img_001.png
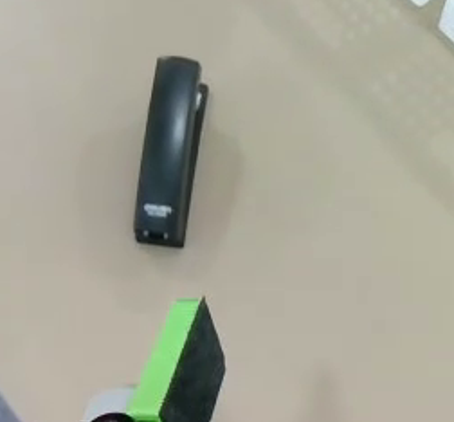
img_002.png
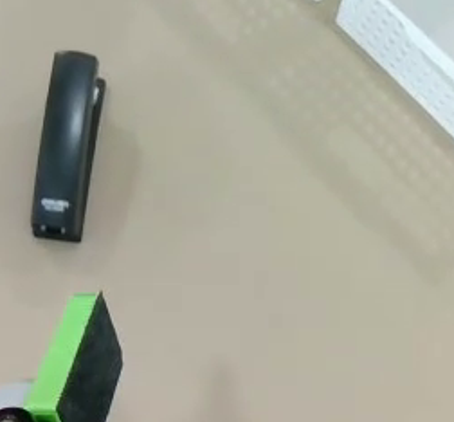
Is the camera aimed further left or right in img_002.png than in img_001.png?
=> right
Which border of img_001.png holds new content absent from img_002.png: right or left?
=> left
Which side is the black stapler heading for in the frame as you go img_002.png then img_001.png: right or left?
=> right
